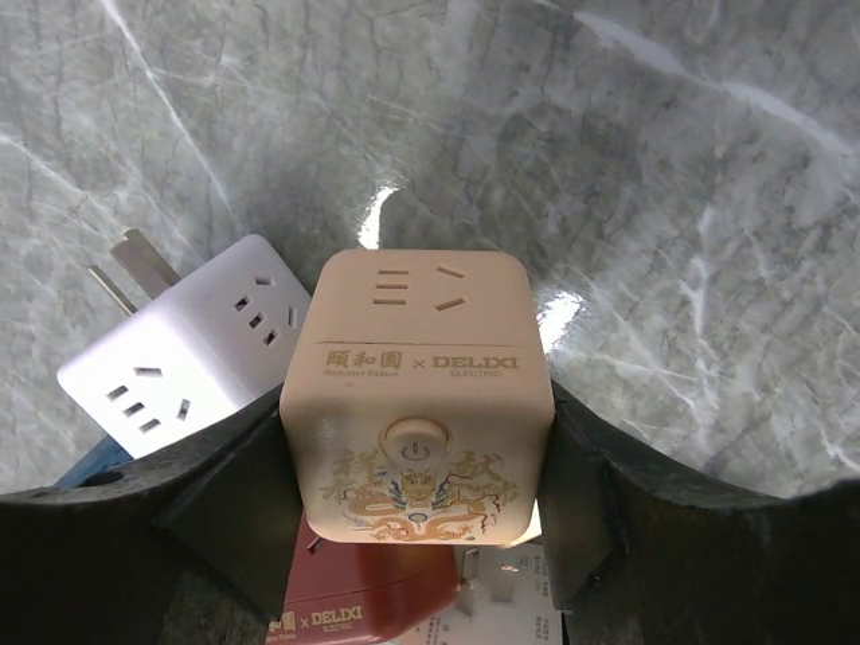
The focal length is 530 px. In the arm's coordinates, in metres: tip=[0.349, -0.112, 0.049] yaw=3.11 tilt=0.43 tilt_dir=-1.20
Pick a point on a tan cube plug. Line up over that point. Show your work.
Tan cube plug: at (417, 399)
Where the gripper would land: (446, 319)
Offset right in the picture ≈ 0.008 m (measured in the arm's xy plane; from this camera angle, the point appears left of the landing spot)
Offset up in the picture ≈ 0.025 m (measured in the arm's xy plane; from this camera angle, the point appears below the landing spot)
Picture right, in the arm's axes = (cos(yaw), sin(yaw)) = (cos(3.11), sin(3.11)) = (-1.000, 0.032)
Picture up, in the arm's axes = (-sin(yaw), cos(yaw)) = (-0.032, -1.000)
Move = offset right × picture right + offset up × picture up = 0.008 × (-1.000, 0.032) + 0.025 × (-0.032, -1.000) = (-0.009, -0.025) m
Target = tip + move = (0.349, -0.112) + (-0.009, -0.025) = (0.340, -0.137) m
Distance to move = √((-0.009)² + (-0.025)²) = 0.027 m
Lined up to begin with (within 0.02 m)? 0.027 ≥ 0.02, so no
